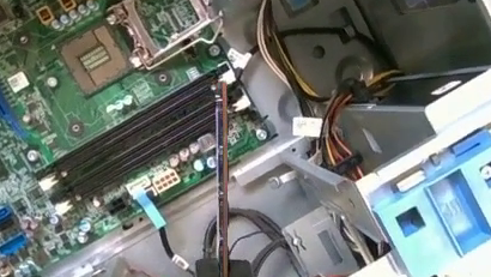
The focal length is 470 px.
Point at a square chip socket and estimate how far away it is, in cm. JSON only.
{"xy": [95, 56], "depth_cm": 35.1}
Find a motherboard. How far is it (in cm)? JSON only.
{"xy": [41, 74], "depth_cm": 35.2}
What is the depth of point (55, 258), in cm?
36.6
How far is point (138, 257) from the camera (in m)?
0.382
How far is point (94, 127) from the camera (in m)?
0.357
